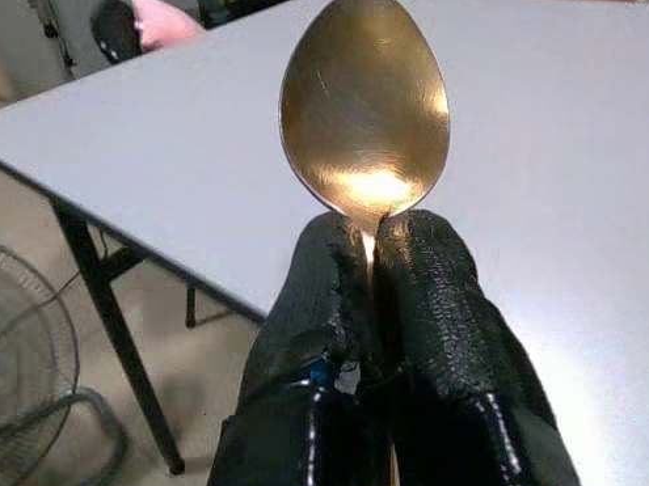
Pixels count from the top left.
What's the depth to the spoon? Round it. -> It's roughly 12 cm from the lens.
how wide would u say the spoon is
Round it. -> I'd estimate 4 cm.
